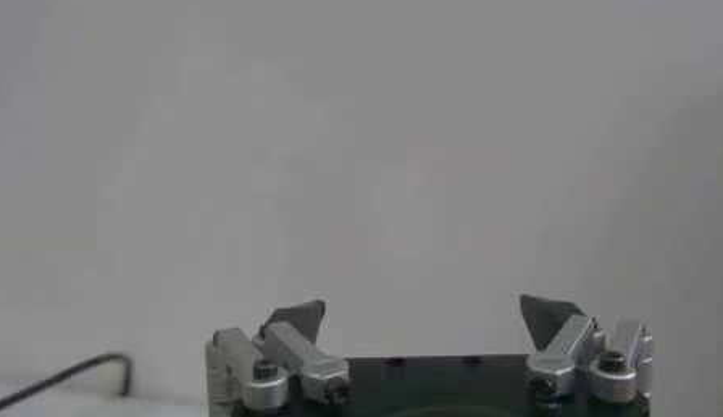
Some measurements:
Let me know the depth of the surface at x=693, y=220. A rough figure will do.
Close to 0.45 m.
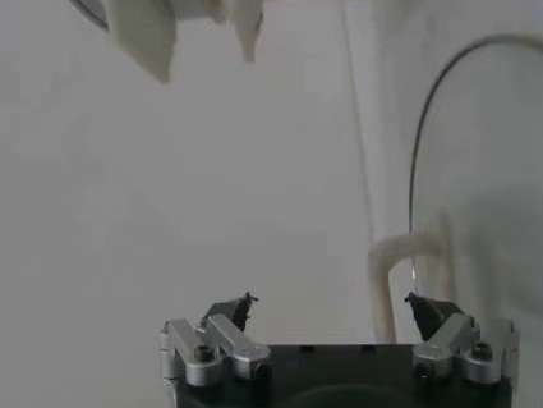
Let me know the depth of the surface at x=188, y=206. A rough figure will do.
Close to 0.58 m.
